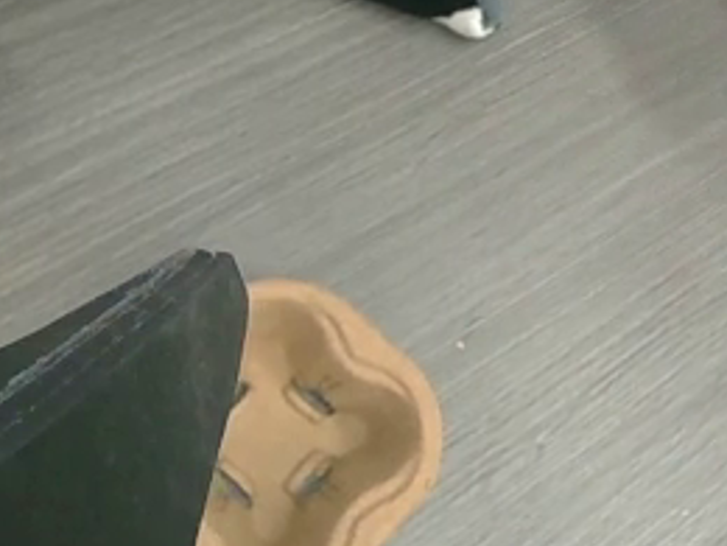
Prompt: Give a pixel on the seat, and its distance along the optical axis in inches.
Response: no seat in view

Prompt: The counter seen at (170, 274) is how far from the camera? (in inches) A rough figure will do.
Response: not in frame

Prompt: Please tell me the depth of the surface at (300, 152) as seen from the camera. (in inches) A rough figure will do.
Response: approx. 19 inches

